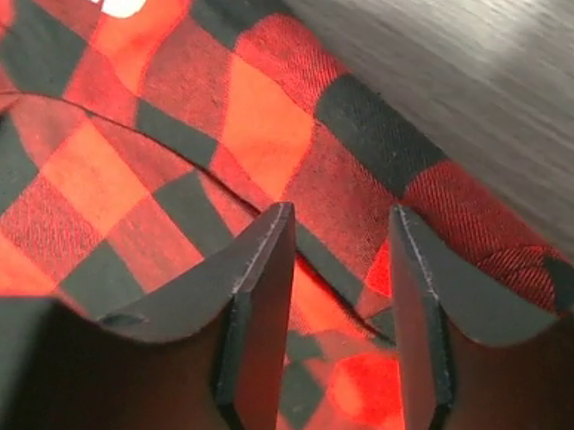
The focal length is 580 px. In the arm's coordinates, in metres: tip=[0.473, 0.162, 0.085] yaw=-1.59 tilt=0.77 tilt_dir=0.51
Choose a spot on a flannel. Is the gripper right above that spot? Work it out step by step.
Flannel: pixel (101, 91)
Going straight down, the gripper lands at: (389, 185)
Gap right in the image ~ -0.128 m
Gap up in the image ~ 0.020 m
Image right, in the arm's axes = (cos(yaw), sin(yaw)) = (cos(-1.59), sin(-1.59)) = (-0.019, -1.000)
Image up, in the arm's axes = (-sin(yaw), cos(yaw)) = (1.000, -0.019)
Move = gap right * image right + gap up * image up = -0.128 * (-0.019, -1.000) + 0.020 * (1.000, -0.019) = (0.022, 0.128) m
Goal = tip + move = (0.473, 0.162) + (0.022, 0.128) = (0.495, 0.290) m
Length of the move = sqrt(0.022**2 + 0.128**2) = 0.130 m
Lined up (within 0.02 m)? 0.130 >= 0.02, so no
